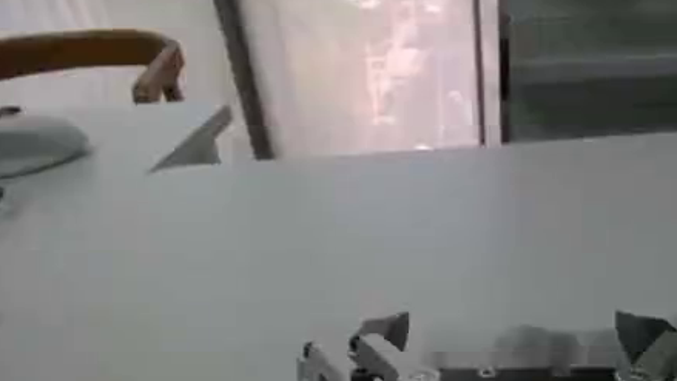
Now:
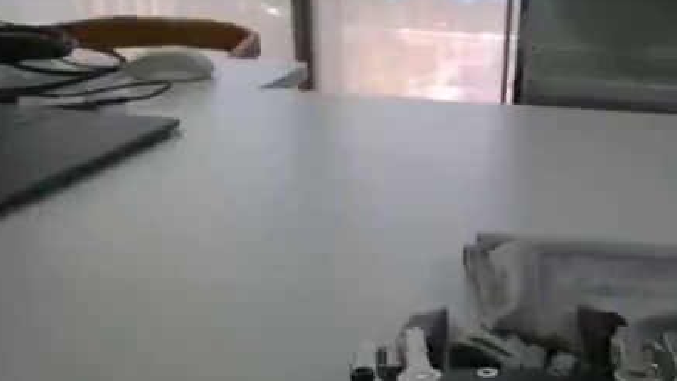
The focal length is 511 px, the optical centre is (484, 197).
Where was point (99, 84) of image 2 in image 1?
out of view
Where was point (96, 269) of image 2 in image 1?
out of view
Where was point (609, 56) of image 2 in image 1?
[597, 17]
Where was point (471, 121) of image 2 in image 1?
[477, 192]
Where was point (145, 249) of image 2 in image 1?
out of view
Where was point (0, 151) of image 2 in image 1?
out of view
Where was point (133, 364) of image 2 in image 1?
out of view
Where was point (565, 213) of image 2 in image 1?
out of view
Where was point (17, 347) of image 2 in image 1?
out of view
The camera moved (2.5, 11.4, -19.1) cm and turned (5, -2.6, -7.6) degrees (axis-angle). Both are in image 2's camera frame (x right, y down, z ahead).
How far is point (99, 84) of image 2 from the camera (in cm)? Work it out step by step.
In image 1: out of view, so can't triangulate
Depth ≈ 61.1 cm
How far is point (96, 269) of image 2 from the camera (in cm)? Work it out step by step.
In image 1: out of view, so can't triangulate
Depth ≈ 25.8 cm
